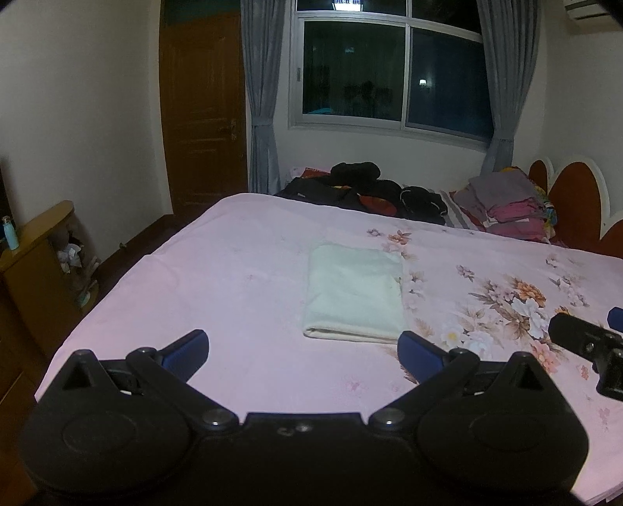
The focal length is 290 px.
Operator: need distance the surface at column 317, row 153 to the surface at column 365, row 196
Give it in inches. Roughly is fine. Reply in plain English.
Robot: The surface at column 365, row 196 lies at a distance from the surface at column 317, row 153 of about 31 inches.
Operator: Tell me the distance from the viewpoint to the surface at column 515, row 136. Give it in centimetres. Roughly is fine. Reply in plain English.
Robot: The depth of the surface at column 515, row 136 is 175 centimetres.
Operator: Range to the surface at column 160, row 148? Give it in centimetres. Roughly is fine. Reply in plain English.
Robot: From the viewpoint of this photo, the surface at column 160, row 148 is 230 centimetres away.
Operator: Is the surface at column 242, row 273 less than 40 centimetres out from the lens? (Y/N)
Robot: N
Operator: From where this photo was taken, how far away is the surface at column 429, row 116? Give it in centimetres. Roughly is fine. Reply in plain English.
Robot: The z-distance from the camera to the surface at column 429, row 116 is 193 centimetres.
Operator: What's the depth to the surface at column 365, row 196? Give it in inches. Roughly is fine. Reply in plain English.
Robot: The surface at column 365, row 196 appears at a camera distance of 63 inches.
